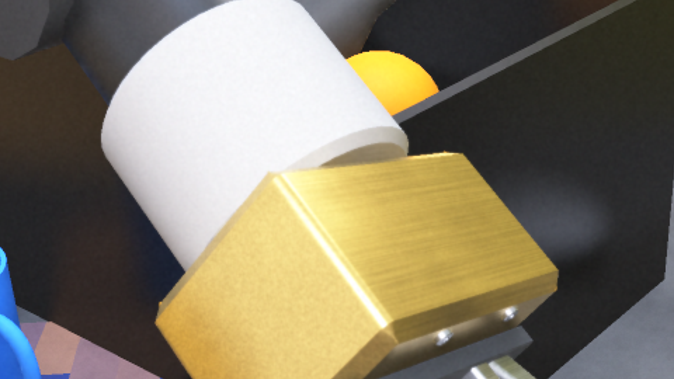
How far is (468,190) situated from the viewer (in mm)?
331

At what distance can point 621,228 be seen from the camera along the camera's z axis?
30.14 inches

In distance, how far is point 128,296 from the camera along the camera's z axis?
29.53 inches

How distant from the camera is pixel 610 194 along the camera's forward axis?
740mm

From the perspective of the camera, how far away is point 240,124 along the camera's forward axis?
30.0 cm

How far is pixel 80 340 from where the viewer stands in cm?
80.6

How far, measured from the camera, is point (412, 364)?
29.1 centimetres

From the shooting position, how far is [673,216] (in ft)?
3.042

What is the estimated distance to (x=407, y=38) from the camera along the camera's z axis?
2.981 feet

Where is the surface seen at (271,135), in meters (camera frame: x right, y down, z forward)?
(-0.016, -0.013, 0.298)
